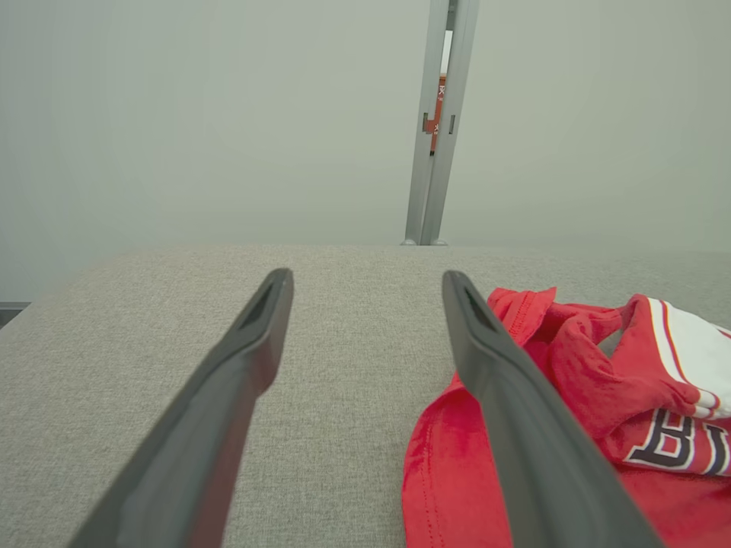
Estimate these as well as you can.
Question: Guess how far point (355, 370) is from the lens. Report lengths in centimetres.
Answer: 28.1 centimetres

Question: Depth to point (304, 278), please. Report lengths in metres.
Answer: 0.391 metres

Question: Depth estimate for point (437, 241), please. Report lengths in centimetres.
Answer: 82.3 centimetres

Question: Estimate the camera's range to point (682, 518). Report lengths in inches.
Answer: 7.7 inches

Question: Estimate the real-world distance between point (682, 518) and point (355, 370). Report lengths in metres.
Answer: 0.205 metres

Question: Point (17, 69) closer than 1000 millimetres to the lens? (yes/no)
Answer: yes

